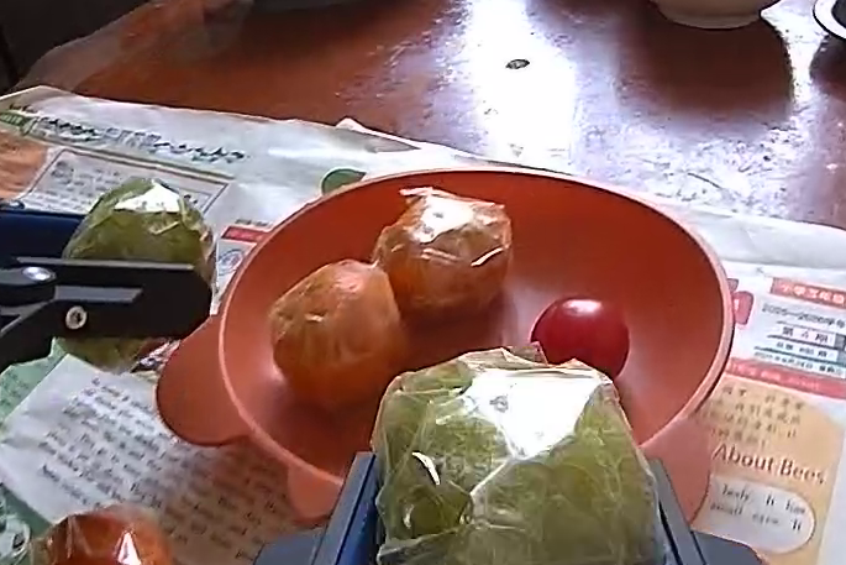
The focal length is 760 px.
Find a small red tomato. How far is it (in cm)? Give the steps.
Position in the image: (579, 327)
Endpoints: (536, 321), (629, 345)
Span in pixels = sqrt((629 - 536)^2 + (345 - 321)^2) = 96 px
Real span: about 2.7 cm
Depth = focal length * real span / span in pixels = 760 * 2.7 / 96 = 21.4 cm
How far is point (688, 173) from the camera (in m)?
0.30
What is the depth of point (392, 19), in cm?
45.3
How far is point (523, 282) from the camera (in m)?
0.26
